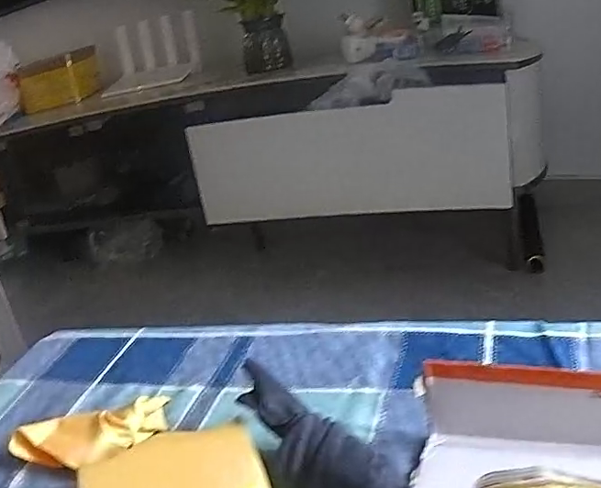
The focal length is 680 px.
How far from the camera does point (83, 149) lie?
1581 mm

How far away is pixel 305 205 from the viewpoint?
130.2cm

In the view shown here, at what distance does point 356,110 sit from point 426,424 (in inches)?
34.67

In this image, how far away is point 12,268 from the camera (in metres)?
1.87

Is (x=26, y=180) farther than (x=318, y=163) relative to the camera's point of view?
Yes

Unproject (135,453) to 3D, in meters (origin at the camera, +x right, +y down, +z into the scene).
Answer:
(-0.093, 0.112, 0.358)

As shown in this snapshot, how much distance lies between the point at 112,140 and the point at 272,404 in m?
1.29

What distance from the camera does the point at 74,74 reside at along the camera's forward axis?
1.63 meters

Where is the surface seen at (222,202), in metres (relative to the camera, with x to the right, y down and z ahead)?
(-0.152, -0.083, 1.337)

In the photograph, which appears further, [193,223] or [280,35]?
[193,223]

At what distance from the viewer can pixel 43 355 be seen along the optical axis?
22.08 inches

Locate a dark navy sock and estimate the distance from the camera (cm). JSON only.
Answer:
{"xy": [319, 439], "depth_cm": 33.7}

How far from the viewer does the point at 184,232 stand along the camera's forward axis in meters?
1.81

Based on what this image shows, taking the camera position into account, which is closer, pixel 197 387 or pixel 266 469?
pixel 266 469

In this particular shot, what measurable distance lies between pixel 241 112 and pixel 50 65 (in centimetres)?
66.5

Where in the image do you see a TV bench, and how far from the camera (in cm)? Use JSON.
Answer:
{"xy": [287, 132], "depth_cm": 123.9}

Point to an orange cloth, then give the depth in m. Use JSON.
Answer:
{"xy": [85, 430], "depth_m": 0.398}

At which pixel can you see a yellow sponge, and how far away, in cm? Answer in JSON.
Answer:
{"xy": [172, 485], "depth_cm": 33.0}

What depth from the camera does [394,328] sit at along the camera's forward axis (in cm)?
48.9

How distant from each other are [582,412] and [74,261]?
5.474 ft

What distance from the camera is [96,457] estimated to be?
38.6 centimetres
